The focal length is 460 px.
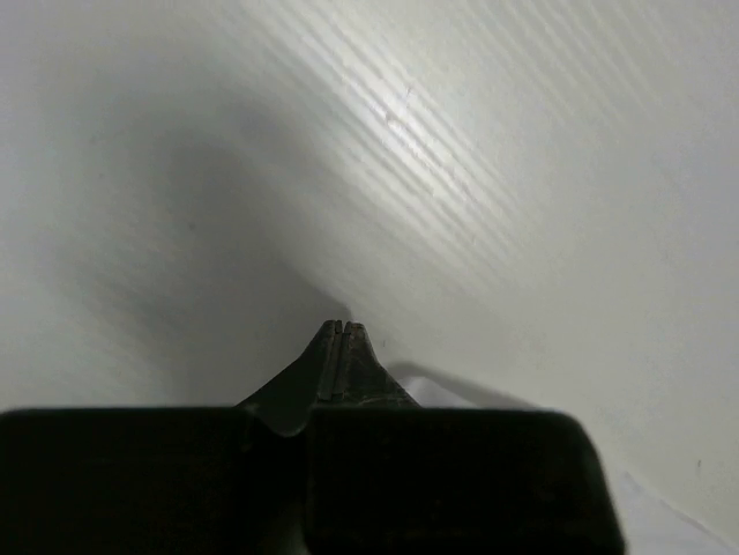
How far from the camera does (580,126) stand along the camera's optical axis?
144 millimetres

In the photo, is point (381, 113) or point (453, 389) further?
point (453, 389)

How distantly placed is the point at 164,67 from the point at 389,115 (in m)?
0.064

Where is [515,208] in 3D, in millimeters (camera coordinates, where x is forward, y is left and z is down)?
(150, -51, -24)

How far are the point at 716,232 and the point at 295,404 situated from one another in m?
0.168

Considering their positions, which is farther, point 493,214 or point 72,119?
point 493,214

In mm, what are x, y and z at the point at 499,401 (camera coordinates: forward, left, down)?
(174, -53, 46)

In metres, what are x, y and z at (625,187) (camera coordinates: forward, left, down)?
(0.152, -0.090, -0.032)

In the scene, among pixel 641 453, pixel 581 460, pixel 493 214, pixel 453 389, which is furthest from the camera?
pixel 641 453

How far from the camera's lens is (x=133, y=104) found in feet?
0.411

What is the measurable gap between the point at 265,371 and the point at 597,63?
146 mm

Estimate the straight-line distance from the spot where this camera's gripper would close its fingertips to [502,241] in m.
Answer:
0.061

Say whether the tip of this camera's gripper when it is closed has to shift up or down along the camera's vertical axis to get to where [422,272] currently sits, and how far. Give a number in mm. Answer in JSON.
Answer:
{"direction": "up", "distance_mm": 20}

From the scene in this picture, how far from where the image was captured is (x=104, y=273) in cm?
13.9

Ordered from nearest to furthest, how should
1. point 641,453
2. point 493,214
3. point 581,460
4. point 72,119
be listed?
point 581,460
point 72,119
point 493,214
point 641,453

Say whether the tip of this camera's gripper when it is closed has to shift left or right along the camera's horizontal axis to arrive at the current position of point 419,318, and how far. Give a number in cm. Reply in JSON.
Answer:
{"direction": "right", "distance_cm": 2.6}

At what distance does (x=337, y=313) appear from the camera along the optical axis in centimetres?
15.4

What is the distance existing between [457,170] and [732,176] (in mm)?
100

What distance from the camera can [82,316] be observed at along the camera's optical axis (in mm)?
143

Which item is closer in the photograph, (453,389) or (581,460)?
(581,460)

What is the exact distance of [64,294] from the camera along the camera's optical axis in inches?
5.50

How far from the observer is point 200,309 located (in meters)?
0.147

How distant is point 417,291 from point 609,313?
0.075m

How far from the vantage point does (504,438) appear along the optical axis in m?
0.033

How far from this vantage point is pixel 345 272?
14.9cm

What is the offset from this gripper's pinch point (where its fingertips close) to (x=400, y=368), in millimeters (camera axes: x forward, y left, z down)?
(14, -19, 14)

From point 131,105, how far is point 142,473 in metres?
0.123
